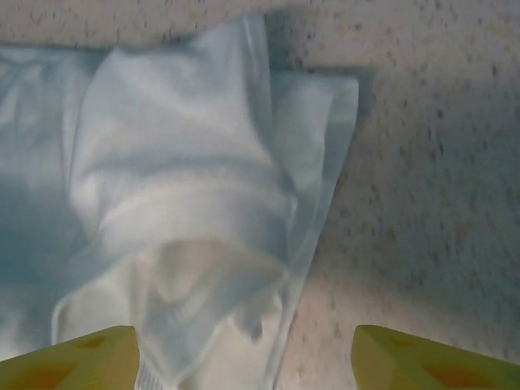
> If the hand keeps moving straight where it points, how far until the fingertips are level with the shirt at (185, 185), in m?
Approximately 0.055 meters
> Check whether the shirt at (185, 185) lies right of the TCP. (Y/N)
N
> I'd like to know the vertical offset, gripper frame, from my fingers' line to the shirt at (185, 185). In m, please.
0.024 meters up
